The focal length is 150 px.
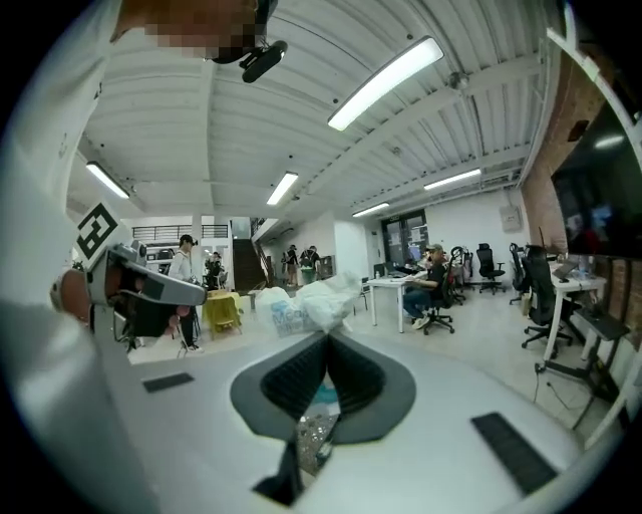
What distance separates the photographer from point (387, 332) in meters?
2.030

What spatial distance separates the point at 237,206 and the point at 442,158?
503.4cm

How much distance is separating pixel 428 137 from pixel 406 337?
3.058 meters

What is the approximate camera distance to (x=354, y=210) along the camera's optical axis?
4867mm

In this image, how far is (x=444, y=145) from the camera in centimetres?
185.1

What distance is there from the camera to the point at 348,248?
15.643 feet

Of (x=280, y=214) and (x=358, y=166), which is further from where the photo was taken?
(x=280, y=214)

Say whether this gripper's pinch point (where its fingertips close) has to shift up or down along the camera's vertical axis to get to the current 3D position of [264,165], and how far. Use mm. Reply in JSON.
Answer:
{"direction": "up", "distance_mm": 1628}

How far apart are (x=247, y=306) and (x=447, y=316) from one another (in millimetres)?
4331

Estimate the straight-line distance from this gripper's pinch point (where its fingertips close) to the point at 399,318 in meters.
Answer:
2.292

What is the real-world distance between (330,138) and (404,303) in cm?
267.4

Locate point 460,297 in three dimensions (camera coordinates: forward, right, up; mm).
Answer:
(2736, 3119, -982)

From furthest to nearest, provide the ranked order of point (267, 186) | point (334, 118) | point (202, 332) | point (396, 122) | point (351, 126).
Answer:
point (267, 186) > point (202, 332) > point (351, 126) > point (396, 122) > point (334, 118)

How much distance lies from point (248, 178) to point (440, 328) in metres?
4.210

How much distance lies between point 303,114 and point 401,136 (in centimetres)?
149.4

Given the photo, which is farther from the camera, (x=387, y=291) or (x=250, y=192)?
(x=387, y=291)

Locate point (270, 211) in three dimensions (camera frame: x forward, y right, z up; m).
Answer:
(4.284, -1.674, 1.321)

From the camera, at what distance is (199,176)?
2073 millimetres

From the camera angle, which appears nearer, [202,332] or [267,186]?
[202,332]

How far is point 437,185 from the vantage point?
2.530m

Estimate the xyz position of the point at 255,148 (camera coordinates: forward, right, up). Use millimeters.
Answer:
(1855, -1057, 1602)

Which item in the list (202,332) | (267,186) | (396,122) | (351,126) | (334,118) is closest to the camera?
(334,118)

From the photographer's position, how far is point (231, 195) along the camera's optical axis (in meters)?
3.129

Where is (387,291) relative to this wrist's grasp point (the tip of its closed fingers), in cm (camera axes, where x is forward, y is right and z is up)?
(436.3, 193.9, -108.8)

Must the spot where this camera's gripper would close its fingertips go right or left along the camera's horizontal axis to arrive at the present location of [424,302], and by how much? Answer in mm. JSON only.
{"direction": "right", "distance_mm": 1396}

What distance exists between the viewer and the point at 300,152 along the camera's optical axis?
2117mm

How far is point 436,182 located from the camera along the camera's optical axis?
2499 mm
